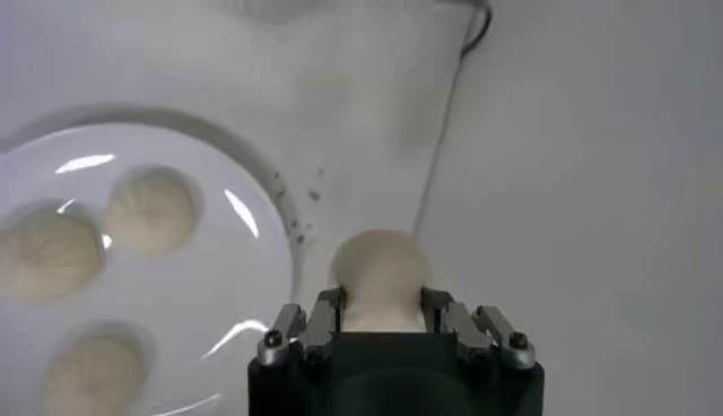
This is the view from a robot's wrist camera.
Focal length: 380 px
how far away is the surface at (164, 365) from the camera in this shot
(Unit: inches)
16.0 inches
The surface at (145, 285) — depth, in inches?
15.5 inches
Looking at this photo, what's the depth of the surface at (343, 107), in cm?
47.2 centimetres
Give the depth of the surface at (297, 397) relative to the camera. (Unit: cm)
12.8 centimetres
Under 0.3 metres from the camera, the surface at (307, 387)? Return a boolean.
True
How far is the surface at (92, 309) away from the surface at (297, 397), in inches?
14.0 inches
